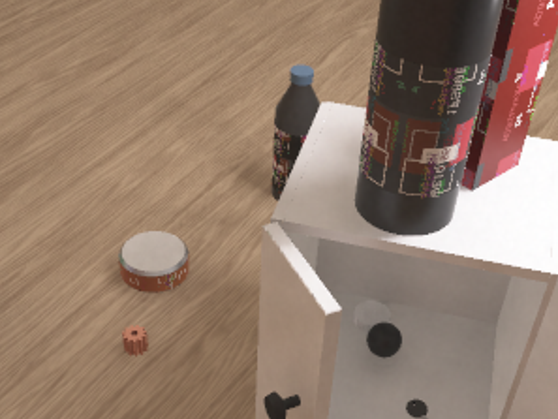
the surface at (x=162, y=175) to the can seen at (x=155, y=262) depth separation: 8.0in
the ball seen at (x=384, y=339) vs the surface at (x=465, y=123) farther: the ball seen at (x=384, y=339)
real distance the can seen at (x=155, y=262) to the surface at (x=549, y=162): 18.6in
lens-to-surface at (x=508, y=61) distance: 26.5in
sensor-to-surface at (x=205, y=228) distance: 43.8in
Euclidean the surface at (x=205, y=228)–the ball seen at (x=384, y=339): 12.8in
